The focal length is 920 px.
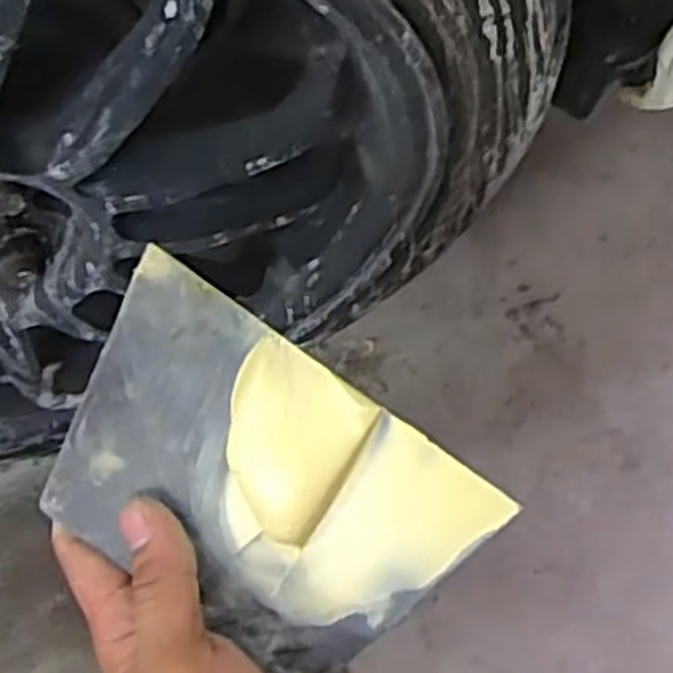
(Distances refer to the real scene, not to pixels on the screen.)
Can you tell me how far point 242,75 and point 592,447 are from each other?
1.261ft

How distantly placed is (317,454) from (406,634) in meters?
0.41

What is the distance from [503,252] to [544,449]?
0.539 feet

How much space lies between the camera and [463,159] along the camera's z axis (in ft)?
1.40

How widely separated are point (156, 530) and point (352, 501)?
6.5 cm

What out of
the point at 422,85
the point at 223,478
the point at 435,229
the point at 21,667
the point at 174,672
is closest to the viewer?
the point at 174,672

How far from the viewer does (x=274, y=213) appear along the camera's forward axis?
450 mm

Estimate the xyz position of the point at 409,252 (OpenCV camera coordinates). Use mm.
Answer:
(41, -48, 516)

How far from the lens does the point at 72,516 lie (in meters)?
0.32

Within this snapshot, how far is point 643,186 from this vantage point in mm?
779

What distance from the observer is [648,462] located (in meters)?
0.70

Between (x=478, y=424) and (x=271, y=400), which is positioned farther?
(x=478, y=424)

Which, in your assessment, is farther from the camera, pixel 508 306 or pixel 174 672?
pixel 508 306

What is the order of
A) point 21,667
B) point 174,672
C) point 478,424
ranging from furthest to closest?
point 478,424, point 21,667, point 174,672

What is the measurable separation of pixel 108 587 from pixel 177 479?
0.146 ft

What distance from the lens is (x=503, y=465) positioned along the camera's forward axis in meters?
0.72

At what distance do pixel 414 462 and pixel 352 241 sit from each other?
233 mm

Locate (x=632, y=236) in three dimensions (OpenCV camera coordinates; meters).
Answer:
(0.250, -0.085, 0.770)

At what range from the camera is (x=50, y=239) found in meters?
0.46

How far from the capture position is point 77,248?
0.45 meters

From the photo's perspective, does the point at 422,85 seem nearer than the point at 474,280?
Yes

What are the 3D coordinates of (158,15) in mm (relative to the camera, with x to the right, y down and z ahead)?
(-62, -112, 314)

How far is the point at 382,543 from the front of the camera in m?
0.30
